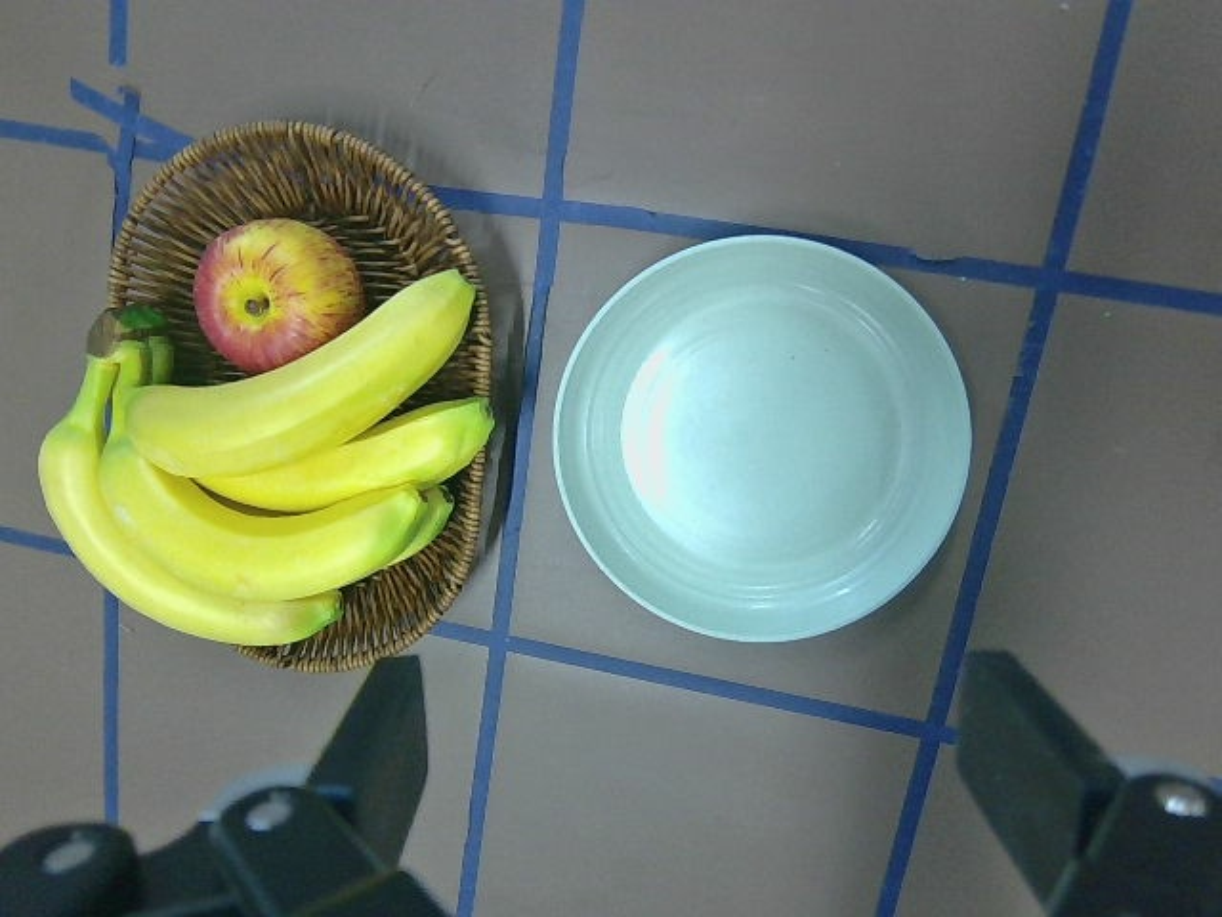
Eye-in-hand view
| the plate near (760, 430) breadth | 19.6 cm |
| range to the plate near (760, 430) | 44.1 cm |
